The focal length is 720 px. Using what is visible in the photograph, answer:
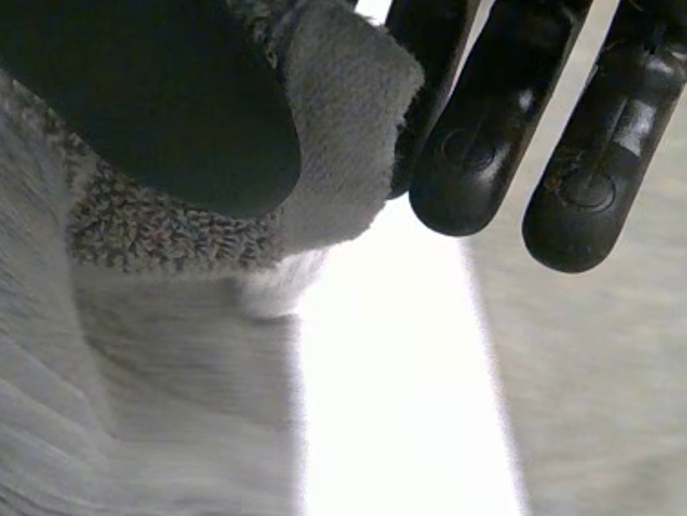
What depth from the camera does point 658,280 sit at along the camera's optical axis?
0.659m

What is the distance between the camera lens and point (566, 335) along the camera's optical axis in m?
0.668

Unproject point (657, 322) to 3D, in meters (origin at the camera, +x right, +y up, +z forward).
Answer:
(0.285, -0.059, 0.647)

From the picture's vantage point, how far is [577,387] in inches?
25.52

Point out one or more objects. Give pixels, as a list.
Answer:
- cloth [33, 496]
- towel [331, 115]

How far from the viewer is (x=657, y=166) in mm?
697

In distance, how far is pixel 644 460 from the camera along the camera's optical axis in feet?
2.013

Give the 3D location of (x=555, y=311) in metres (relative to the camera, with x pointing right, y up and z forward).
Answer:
(0.197, -0.050, 0.664)

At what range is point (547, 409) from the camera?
61.2 cm

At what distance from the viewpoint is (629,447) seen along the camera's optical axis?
2.044 feet

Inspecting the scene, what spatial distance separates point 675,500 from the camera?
59.0cm
